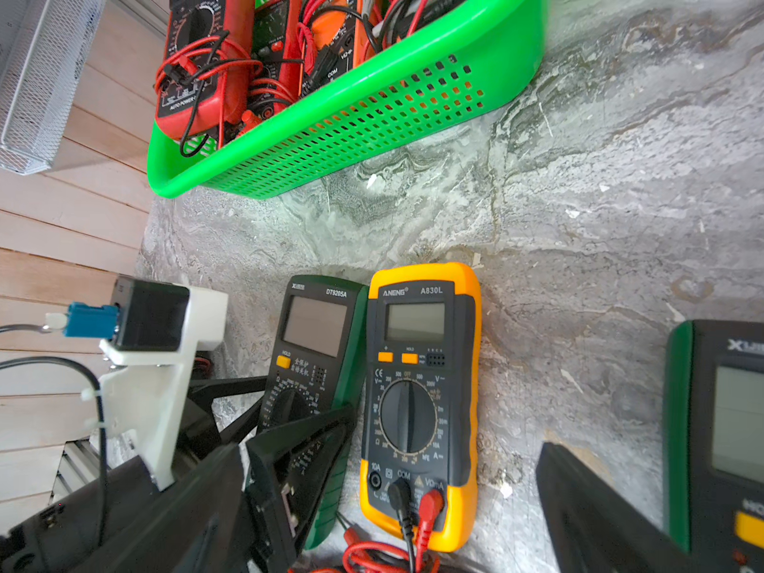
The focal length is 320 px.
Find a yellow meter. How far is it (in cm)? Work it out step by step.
Position in the image: (419, 397)
Opposite edges: (365, 404), (476, 408)
Size in the image = √((476 - 365)² + (408 - 404)²) = 111 px
Actual size ≈ 6.6 cm
Depth = focal length × actual size / size in the image = 320 × 6.6 / 111 = 19.0 cm
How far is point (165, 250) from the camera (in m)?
0.487
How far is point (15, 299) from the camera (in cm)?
48.9
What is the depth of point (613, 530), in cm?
6.7
